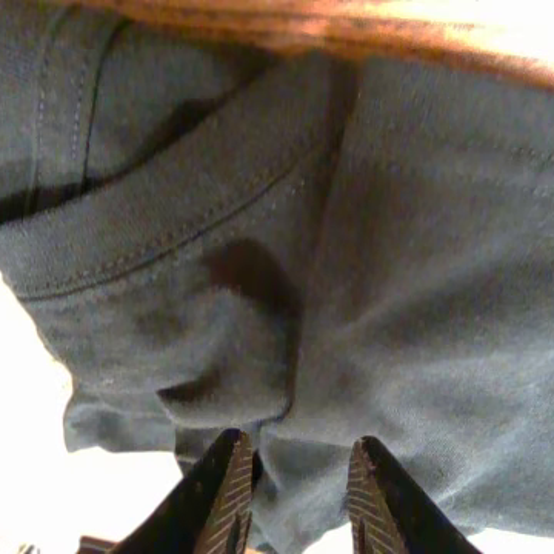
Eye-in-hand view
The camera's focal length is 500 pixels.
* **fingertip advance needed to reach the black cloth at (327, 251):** 2.1 inches
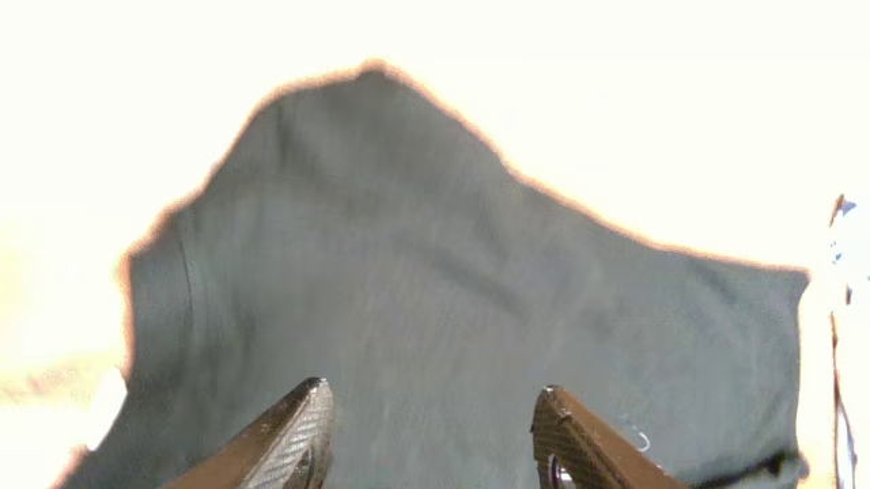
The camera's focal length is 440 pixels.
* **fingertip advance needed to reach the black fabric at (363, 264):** 5.6 inches
